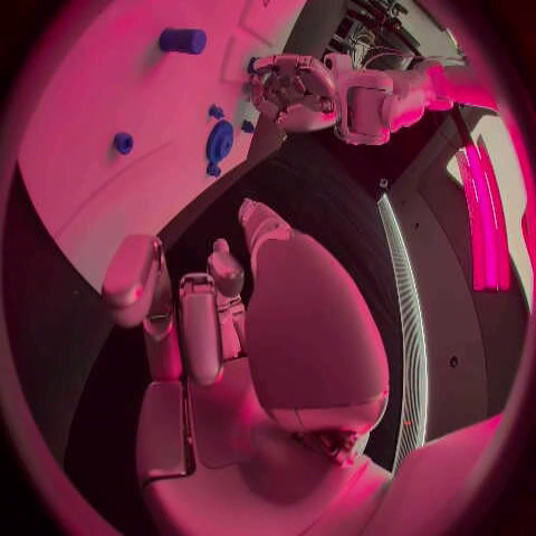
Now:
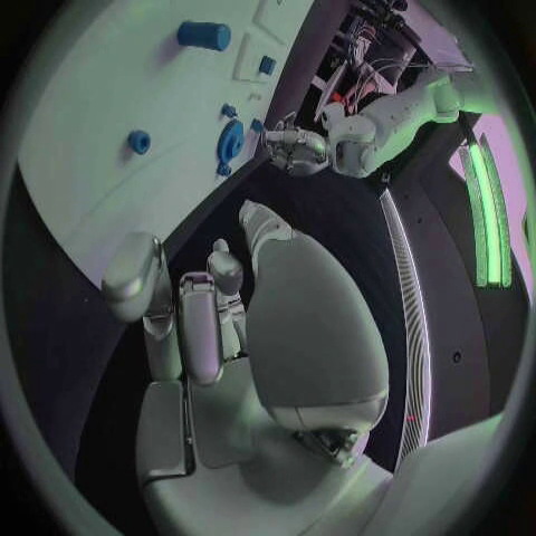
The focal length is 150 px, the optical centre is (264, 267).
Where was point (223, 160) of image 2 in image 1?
[213, 160]
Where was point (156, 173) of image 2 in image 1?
[142, 173]
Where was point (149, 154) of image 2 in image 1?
[132, 154]
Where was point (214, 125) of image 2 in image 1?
[202, 126]
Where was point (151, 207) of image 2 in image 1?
[138, 205]
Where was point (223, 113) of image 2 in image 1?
[211, 114]
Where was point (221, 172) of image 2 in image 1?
[211, 172]
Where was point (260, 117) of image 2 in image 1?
[251, 119]
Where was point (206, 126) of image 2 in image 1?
[192, 127]
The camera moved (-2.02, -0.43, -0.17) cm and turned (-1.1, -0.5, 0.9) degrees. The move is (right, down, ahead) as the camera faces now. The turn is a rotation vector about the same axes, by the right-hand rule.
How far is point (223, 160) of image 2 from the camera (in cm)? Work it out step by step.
Match in image 1: (213, 160)
Lens distortion: too large to triangulate
Depth ≈ 21.6 cm
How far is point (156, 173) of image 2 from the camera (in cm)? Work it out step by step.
Match in image 1: (142, 173)
Lens distortion: too large to triangulate
Depth ≈ 11.5 cm
